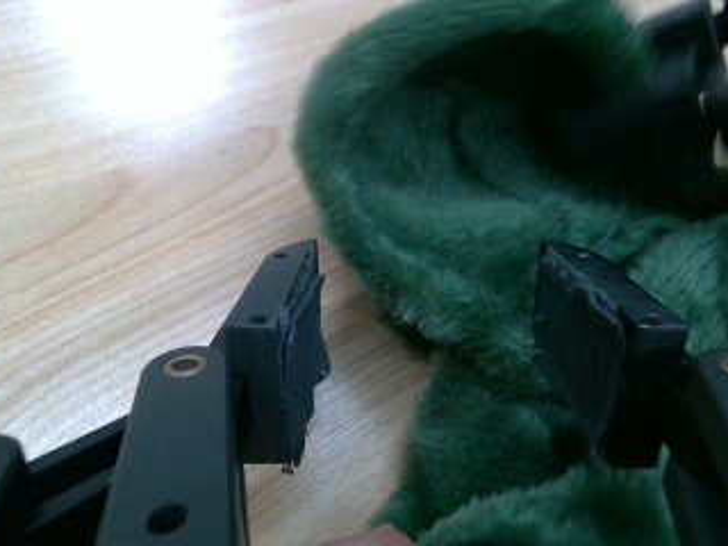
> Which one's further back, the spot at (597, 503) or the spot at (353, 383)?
The spot at (353, 383), I'd say.
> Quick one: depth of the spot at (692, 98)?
9.4cm from the camera.
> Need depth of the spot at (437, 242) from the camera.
The depth is 10.5cm.
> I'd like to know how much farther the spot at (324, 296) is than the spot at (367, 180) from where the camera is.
By about 2.1cm.
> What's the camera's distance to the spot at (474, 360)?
10.0cm.
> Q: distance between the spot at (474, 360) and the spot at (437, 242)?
They're about 2.6cm apart.
